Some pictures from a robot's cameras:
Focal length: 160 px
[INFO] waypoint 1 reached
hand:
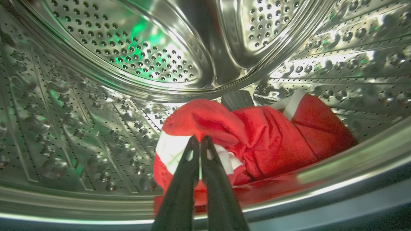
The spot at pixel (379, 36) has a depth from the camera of 21.5cm.
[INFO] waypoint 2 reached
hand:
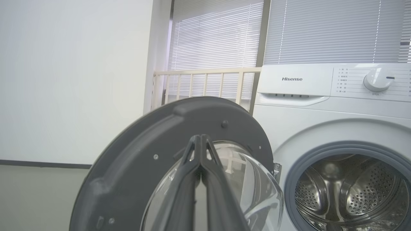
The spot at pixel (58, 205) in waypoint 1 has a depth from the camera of 14.2cm.
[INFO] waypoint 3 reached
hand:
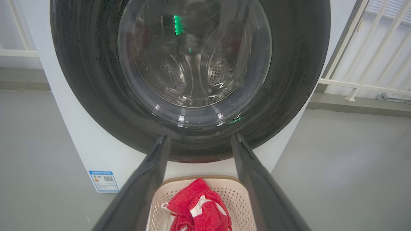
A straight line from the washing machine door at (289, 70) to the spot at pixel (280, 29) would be 8.0cm long.
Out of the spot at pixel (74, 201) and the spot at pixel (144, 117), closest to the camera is the spot at pixel (144, 117).
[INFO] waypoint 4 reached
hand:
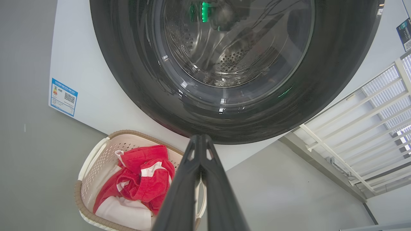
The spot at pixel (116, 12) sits 26.5cm from the camera.
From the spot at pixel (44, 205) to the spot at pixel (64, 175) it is 7.5cm.
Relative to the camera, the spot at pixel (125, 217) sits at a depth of 33.3cm.
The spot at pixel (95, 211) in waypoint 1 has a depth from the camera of 15.1cm.
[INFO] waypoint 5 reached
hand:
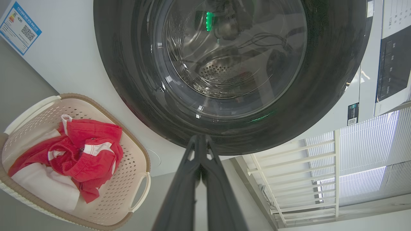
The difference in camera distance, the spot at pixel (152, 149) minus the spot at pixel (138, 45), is 20.7cm.
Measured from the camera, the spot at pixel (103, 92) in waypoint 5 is 40.7cm away.
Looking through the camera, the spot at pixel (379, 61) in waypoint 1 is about 21.2cm away.
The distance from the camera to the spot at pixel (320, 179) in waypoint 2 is 45.1cm.
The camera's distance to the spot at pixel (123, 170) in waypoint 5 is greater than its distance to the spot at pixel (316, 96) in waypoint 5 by 16.3cm.
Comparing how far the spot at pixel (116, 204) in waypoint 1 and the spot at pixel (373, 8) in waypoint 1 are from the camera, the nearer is the spot at pixel (116, 204) in waypoint 1.
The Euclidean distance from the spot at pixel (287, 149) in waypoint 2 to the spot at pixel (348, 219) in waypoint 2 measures 24.2cm.
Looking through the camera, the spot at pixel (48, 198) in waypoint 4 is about 34.9cm away.
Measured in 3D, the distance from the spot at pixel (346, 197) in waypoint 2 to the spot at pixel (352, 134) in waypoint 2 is 19.7cm.
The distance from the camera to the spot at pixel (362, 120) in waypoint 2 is 37.0cm.
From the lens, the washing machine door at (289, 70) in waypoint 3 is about 30.6cm away.
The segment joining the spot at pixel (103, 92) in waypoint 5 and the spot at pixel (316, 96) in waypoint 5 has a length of 49.0cm.
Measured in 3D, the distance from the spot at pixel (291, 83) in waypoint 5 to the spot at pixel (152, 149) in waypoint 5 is 43.4cm.
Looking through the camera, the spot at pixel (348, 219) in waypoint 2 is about 40.7cm away.
